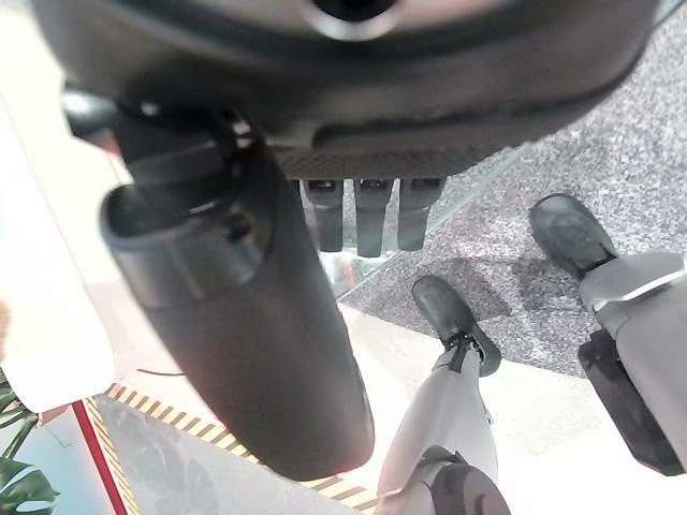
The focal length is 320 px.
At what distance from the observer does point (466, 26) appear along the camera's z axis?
0.040 meters

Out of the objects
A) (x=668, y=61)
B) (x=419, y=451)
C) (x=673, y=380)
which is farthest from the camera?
(x=668, y=61)

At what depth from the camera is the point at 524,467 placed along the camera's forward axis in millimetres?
637

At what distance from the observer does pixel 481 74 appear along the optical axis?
1.79 inches

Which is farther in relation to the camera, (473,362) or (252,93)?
(473,362)

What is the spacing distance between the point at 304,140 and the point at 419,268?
0.587 metres

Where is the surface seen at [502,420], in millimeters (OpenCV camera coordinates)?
(310, 297, 629)

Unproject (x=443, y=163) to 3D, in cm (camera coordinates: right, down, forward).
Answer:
(2.3, -2.3, 7.4)

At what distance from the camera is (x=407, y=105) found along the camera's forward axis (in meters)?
0.051

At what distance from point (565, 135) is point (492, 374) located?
42.5cm

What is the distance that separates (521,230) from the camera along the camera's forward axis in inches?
21.38

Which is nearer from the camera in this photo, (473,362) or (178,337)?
(178,337)

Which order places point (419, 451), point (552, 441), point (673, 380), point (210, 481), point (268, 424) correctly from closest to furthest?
point (268, 424) < point (673, 380) < point (419, 451) < point (552, 441) < point (210, 481)

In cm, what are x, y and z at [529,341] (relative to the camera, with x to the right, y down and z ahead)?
(33.0, 13.3, 57.5)

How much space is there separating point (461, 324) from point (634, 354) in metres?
0.350

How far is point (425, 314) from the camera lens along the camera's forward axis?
2.017 feet

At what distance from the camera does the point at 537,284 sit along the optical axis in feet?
1.806

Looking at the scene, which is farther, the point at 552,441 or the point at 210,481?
the point at 210,481

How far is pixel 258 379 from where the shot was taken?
0.073 meters

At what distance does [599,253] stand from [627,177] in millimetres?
121

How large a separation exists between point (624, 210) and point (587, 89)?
1.889 ft

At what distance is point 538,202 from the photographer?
0.522 meters

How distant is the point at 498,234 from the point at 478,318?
0.519 feet
